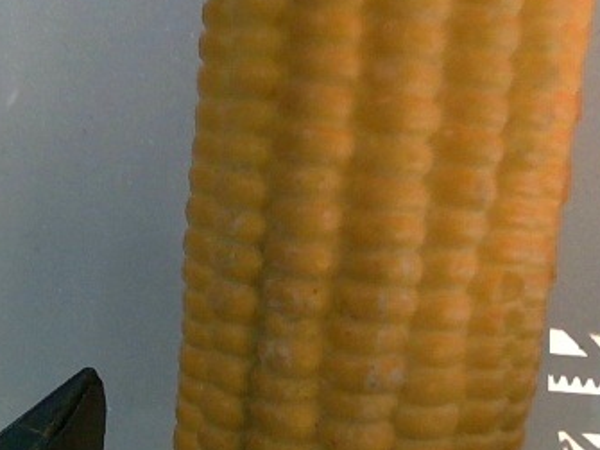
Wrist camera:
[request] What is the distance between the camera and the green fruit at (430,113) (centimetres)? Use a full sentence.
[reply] There isn't a green fruit in this view.
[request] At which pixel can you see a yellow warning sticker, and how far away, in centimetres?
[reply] There isn't a yellow warning sticker in this view.
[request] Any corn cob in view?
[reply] Yep.
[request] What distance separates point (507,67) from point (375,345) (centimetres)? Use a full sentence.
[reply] The distance of point (507,67) from point (375,345) is about 3.1 cm.
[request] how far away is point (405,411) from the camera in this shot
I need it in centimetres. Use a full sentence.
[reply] In this image, the depth of point (405,411) is roughly 7.5 cm.
